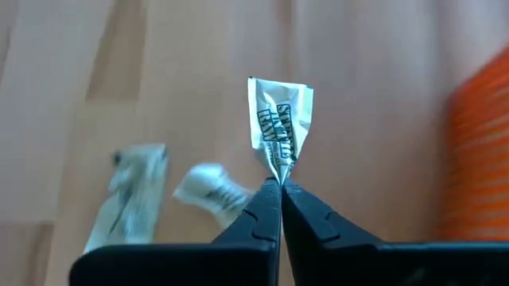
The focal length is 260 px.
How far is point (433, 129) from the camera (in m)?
0.155
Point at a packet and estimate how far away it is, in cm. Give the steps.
Position in the image: (280, 99)
Opposite edges: (250, 130), (307, 133)
Size in the image = √((307 - 250)² + (133 - 130)²) = 57 px
Actual size ≈ 2.6 cm
Depth = focal length × actual size / size in the image = 260 × 2.6 / 57 = 11.9 cm
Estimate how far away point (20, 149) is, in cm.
14.6
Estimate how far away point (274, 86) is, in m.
0.126
